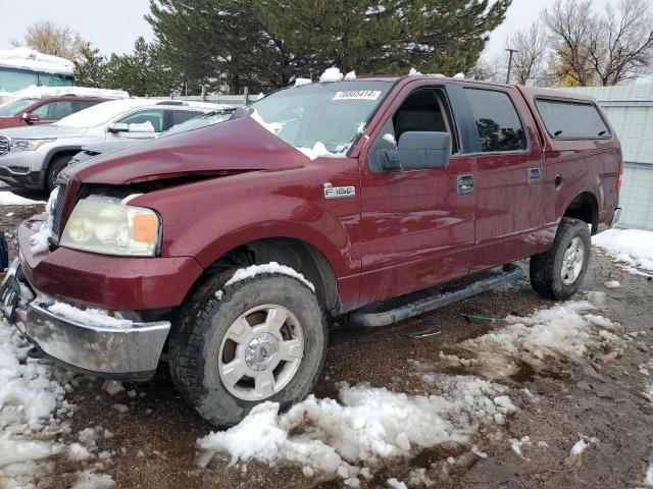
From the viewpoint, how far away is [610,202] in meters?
5.11

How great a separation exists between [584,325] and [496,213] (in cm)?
138

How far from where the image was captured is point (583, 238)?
16.0 feet

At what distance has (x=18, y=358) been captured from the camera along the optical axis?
3.04 meters

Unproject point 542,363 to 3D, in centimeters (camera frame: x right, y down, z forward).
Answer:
(148, 82, 354)

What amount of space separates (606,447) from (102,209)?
8.96ft

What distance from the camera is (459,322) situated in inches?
167

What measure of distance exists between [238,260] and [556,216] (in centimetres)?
302

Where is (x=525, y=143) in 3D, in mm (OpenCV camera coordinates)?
(1573, -801, 4059)

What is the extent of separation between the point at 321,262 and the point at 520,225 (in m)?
1.99

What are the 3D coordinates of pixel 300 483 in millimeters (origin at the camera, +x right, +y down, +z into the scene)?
(-112, 1028, 2211)

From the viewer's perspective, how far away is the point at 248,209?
2426mm

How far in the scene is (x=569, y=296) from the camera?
16.4ft

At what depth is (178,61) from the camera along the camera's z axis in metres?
21.2

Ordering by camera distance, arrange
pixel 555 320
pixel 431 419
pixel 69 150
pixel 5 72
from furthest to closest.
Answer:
pixel 5 72
pixel 69 150
pixel 555 320
pixel 431 419

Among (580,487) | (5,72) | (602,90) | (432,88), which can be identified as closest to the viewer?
(580,487)

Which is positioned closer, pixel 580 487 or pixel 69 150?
pixel 580 487

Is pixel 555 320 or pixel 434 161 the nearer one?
pixel 434 161

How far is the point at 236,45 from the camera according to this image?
1964 centimetres

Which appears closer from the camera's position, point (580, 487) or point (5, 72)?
point (580, 487)

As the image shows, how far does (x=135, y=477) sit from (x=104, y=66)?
1432 inches

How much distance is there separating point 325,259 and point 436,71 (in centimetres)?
1432

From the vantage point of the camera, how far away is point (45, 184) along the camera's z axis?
7.55 m
